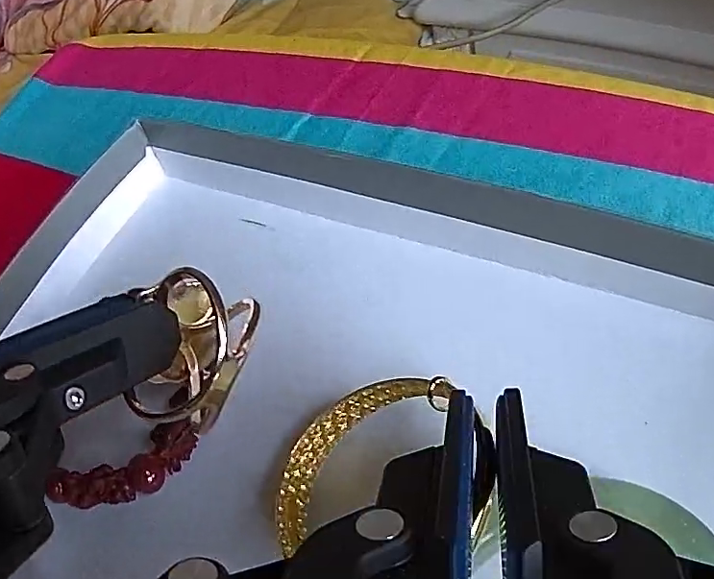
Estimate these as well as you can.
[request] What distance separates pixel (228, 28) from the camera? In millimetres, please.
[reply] 689 mm.
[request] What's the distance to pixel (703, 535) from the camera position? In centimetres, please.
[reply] 10.2 cm.
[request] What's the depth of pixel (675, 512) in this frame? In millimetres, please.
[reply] 107 mm.
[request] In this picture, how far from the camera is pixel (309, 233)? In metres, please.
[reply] 0.205 m.
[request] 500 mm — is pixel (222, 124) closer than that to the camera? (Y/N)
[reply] Y.
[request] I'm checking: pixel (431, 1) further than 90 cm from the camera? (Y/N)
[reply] N.
